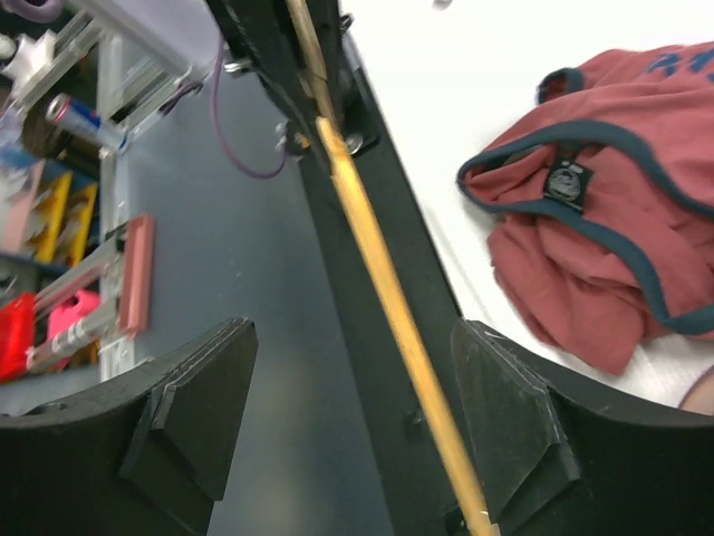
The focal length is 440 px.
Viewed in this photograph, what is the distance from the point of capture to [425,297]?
1.512ft

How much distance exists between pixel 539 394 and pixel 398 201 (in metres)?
0.44

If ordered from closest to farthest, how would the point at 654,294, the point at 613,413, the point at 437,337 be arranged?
the point at 613,413 < the point at 654,294 < the point at 437,337

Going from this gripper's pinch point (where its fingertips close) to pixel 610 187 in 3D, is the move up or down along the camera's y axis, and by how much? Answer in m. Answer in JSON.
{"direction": "up", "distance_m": 0.080}

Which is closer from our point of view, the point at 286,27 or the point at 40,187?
the point at 286,27

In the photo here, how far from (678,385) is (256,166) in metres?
0.57

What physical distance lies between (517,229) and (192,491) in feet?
1.15

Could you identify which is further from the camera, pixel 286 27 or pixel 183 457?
pixel 286 27

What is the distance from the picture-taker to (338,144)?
25.4 centimetres

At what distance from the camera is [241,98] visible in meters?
0.73

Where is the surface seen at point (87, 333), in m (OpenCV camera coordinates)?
(-0.450, 0.113, 0.733)

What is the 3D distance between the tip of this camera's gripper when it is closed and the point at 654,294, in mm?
259

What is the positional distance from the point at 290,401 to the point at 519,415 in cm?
44.8

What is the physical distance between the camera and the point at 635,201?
0.32 metres

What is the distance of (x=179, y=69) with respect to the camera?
2.608ft

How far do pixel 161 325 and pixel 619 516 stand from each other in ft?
2.29

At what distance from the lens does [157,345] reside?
663 mm

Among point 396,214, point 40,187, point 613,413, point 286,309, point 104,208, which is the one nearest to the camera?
point 613,413

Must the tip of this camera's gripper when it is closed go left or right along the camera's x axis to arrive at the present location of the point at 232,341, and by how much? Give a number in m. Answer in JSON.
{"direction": "left", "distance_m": 0.032}

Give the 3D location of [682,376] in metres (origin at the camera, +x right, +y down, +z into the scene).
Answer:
(0.250, 0.084, 0.332)

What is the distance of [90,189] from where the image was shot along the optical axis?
232.7cm

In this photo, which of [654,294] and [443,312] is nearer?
[654,294]

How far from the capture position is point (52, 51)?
124.7 centimetres

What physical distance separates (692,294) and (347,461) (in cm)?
33.8

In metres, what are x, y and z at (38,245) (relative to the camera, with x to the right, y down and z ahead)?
(-1.629, -0.110, 2.237)

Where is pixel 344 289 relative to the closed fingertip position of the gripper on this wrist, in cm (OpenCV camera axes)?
(-0.9, 0.9, 36.7)

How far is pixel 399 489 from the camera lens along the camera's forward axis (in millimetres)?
416
